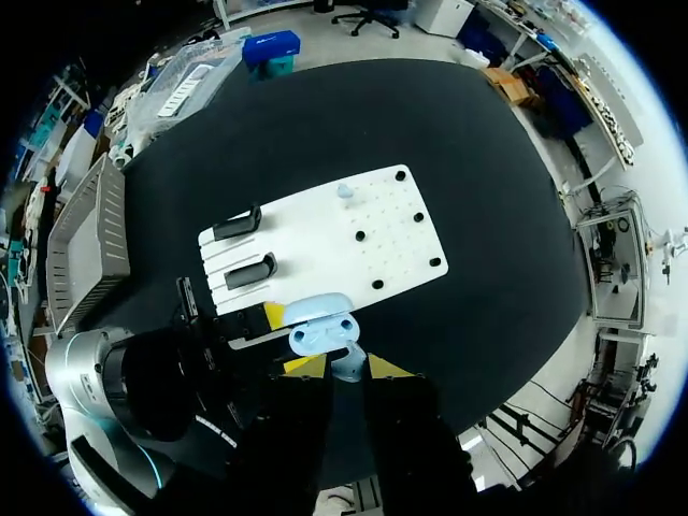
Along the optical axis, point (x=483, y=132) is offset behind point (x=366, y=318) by 4.2 centimetres.
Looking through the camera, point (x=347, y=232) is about 26.8 centimetres away.
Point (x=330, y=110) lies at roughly 29.0 centimetres from the camera.
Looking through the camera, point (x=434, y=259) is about 26.9 centimetres away.
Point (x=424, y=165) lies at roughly 29.4 centimetres from the camera.
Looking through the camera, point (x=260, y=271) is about 23.3 centimetres away.
